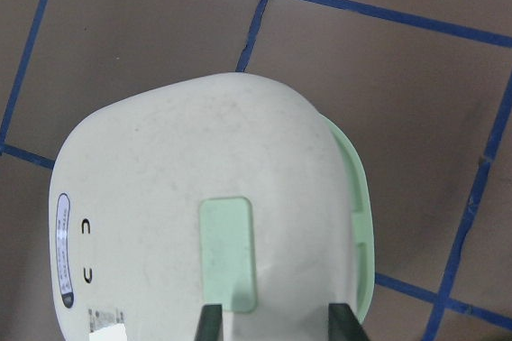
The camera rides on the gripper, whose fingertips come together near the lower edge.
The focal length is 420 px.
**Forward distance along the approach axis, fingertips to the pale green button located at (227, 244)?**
2.1cm

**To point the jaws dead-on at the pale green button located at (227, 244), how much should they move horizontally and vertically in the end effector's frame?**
left: 1.9cm, up: 2.6cm

